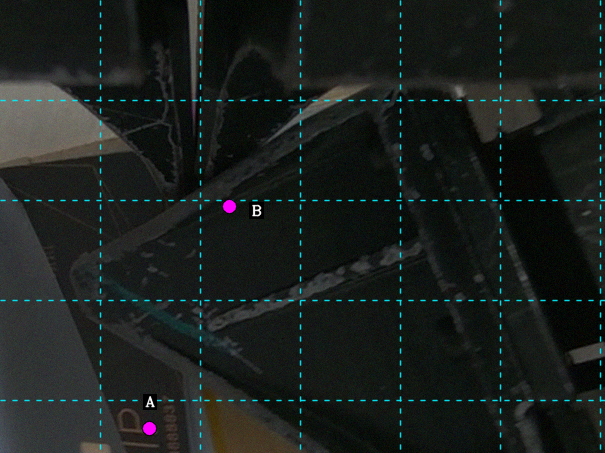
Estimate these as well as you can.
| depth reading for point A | 150 mm. |
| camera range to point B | 113 mm. |
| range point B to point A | 69 mm. |
